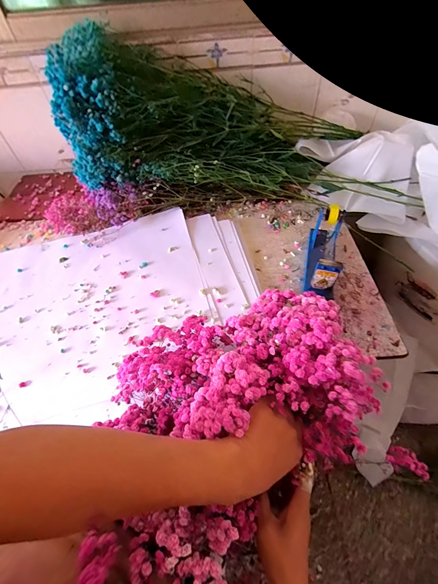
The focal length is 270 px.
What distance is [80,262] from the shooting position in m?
0.653

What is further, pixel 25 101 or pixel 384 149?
pixel 25 101

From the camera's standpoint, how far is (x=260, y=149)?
760 mm

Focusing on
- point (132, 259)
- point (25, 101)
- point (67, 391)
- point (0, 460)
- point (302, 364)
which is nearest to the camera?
point (0, 460)

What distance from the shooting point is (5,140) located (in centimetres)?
89.6

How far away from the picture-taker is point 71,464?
21.4cm

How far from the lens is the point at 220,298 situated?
0.562 meters

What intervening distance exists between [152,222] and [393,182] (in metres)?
0.682

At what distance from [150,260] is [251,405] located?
0.425 metres

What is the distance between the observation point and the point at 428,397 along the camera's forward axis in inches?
35.64

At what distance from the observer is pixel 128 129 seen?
0.626 metres

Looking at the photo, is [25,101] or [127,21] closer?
[127,21]

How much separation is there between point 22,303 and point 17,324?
0.057 m

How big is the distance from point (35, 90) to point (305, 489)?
119.1 cm

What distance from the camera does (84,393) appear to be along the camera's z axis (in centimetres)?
46.6

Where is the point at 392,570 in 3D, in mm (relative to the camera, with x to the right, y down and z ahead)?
(499, 805, 767)

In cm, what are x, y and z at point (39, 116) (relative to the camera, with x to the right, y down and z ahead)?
(-59.1, -57.6, 87.3)

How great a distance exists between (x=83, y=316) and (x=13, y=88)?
765 mm

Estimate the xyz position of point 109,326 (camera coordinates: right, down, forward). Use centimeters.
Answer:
(-22.0, 6.9, 53.4)

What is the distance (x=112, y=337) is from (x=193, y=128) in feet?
1.828

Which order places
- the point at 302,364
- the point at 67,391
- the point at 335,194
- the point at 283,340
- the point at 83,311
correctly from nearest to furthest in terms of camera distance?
1. the point at 302,364
2. the point at 283,340
3. the point at 67,391
4. the point at 83,311
5. the point at 335,194

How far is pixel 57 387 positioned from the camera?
1.560 feet

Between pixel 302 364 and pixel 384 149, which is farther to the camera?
pixel 384 149
